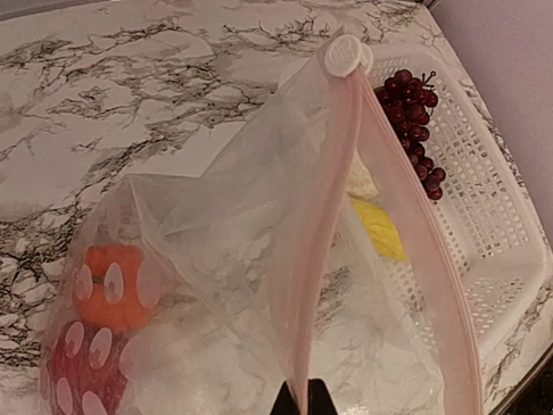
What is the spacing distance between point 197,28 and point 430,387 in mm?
543

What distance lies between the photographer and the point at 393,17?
62.6cm

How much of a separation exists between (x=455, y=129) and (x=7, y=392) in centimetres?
59.2

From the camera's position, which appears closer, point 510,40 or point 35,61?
point 35,61

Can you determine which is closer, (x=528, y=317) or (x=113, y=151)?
(x=113, y=151)

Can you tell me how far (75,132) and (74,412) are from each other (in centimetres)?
27.5

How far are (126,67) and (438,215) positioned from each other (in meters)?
0.445

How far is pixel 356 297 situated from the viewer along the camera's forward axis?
405 millimetres

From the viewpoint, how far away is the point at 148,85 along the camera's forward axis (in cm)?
41.2

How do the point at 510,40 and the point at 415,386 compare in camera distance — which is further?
the point at 510,40

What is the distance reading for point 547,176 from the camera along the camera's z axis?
0.589 metres

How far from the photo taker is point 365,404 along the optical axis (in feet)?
1.235

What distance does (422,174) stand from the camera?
1.497ft

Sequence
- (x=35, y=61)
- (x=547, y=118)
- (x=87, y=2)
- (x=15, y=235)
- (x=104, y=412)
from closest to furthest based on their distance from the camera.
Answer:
(x=104, y=412) → (x=15, y=235) → (x=35, y=61) → (x=87, y=2) → (x=547, y=118)

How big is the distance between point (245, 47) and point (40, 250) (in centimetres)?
35.1

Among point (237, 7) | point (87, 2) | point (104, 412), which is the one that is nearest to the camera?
point (104, 412)

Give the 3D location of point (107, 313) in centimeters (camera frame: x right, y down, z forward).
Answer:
(-15.0, 9.4, 31.1)

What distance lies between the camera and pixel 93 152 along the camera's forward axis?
367 millimetres

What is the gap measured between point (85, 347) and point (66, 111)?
24.4 cm

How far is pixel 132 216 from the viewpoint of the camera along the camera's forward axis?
1.141 ft

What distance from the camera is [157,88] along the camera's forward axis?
1.362 ft

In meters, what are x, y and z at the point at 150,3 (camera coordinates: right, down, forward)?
(-0.173, -0.271, 0.450)

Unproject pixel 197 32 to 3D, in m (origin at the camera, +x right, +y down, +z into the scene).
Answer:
(-0.106, -0.227, 0.460)
